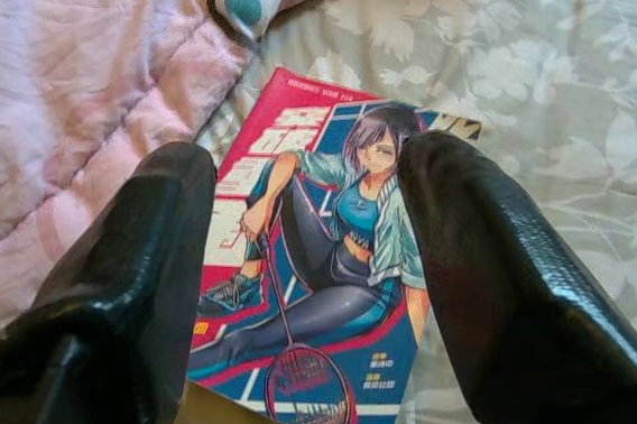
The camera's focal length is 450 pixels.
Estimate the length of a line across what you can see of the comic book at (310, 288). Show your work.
Physical size ≈ 19.7 cm
Opposite edges: (273, 418), (366, 93)
Size in pixels = sqrt((366 - 273)^2 + (418 - 93)^2) = 338 px
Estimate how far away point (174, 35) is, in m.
0.29
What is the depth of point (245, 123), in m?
0.29
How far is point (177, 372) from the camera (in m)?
0.07
